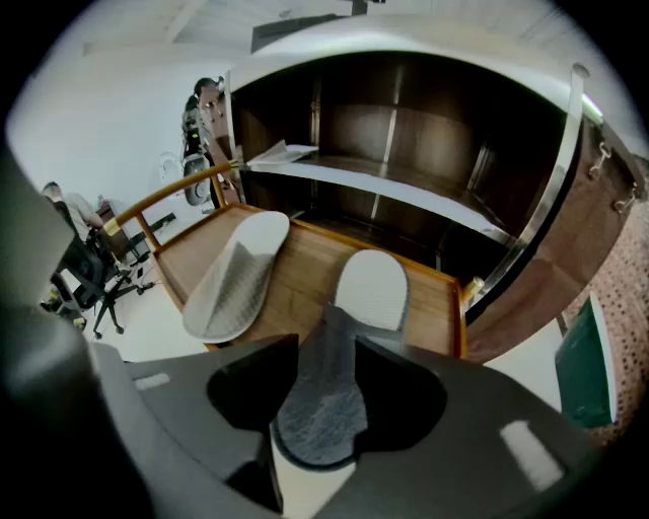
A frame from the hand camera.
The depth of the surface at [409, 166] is 52.8 cm.
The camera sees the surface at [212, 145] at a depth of 38.8 cm.
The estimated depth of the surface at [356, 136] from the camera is 56.0 cm.
